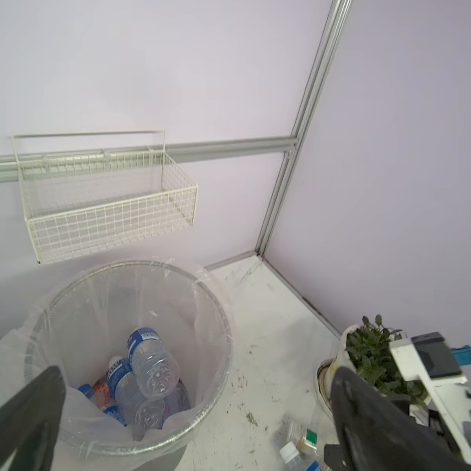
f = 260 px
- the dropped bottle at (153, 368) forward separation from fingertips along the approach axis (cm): 23.3
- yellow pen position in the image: yellow pen not visible
